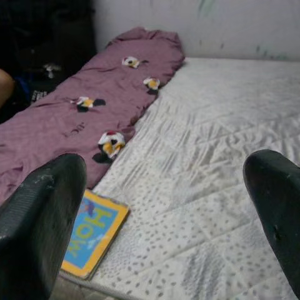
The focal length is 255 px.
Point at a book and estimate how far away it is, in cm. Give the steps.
Position in the image: (97, 237)
Opposite edges: (77, 276), (108, 198)
Span in pixels = √((108 - 77)² + (276 - 198)²) = 84 px
Physical span ≈ 16.7 cm
Depth = focal length × physical span / span in pixels = 255 × 16.7 / 84 = 50.7 cm
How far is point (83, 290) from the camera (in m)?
0.43
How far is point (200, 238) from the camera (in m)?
0.48
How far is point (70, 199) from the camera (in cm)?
8.6
